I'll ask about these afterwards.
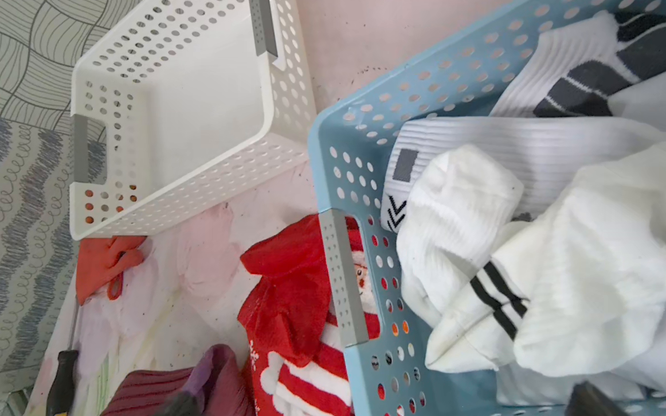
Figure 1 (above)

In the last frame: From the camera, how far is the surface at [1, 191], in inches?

Close to 22.0 in.

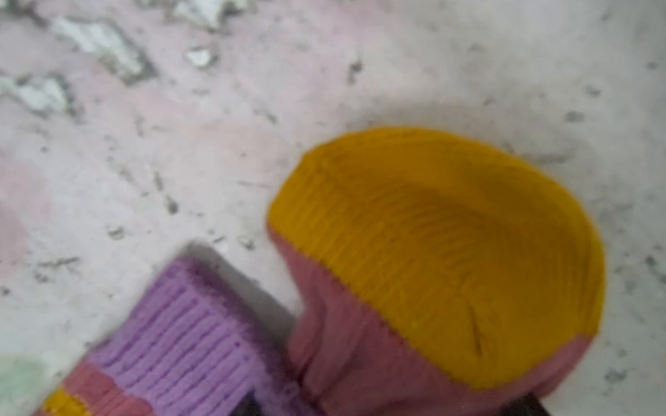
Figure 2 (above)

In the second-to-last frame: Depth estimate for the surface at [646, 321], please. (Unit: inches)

I'd say 6.0 in.

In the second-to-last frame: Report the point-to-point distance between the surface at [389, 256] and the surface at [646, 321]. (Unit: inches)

I'd say 6.3 in.

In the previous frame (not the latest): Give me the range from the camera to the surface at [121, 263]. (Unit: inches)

19.9 in.

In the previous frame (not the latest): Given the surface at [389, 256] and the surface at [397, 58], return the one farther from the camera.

It's the surface at [397, 58].

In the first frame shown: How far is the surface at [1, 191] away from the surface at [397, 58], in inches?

Roughly 21.4 in in a straight line.

